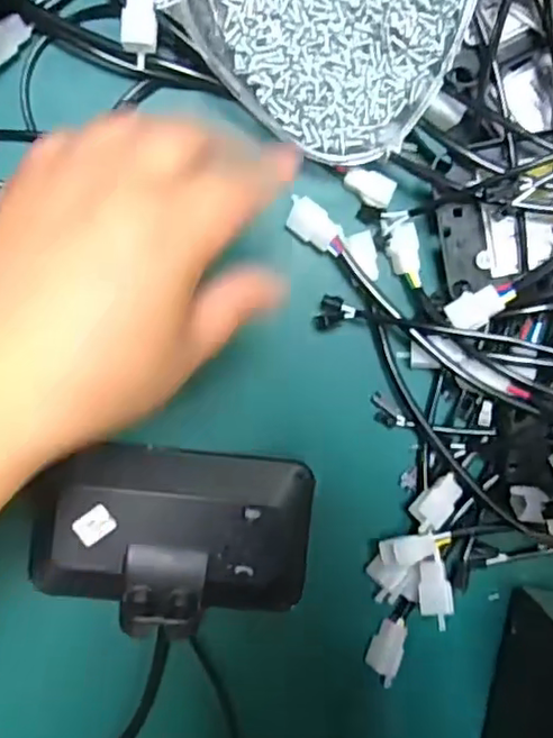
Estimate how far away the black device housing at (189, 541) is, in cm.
38.4
